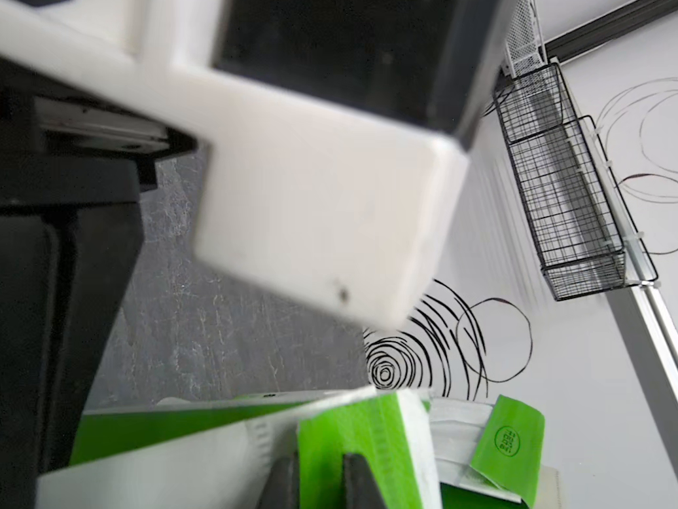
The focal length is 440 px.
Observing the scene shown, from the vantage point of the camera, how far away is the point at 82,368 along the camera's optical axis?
93mm

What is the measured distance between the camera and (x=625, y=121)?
0.715m

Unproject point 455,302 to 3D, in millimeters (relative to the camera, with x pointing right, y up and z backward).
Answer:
(196, -74, -768)

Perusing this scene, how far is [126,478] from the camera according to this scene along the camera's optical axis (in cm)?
9.0

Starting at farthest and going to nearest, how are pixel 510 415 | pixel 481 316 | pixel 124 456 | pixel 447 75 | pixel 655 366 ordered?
1. pixel 481 316
2. pixel 655 366
3. pixel 510 415
4. pixel 124 456
5. pixel 447 75

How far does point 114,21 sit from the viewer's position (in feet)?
0.171

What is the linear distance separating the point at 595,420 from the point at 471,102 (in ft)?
2.347

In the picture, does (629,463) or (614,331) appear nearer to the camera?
(629,463)

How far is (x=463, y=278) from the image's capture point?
2.534 feet

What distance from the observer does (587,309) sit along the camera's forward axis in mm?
673

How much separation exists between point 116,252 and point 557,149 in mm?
757

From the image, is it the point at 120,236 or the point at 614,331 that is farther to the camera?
the point at 614,331

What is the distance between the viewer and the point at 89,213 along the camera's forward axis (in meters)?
0.086

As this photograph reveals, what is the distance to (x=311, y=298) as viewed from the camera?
47 millimetres

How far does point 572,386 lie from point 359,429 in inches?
26.19

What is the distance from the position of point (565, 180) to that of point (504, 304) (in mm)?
207

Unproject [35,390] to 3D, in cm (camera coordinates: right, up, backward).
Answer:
(-5.7, -2.3, -8.1)

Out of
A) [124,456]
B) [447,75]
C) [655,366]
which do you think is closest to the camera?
[447,75]

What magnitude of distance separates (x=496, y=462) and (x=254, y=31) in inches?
9.69

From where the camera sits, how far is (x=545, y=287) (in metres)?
0.708

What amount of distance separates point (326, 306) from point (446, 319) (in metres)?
0.748

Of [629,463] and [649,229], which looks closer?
[629,463]

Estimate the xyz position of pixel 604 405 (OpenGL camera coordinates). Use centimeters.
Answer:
(36.2, -19.0, -63.3)
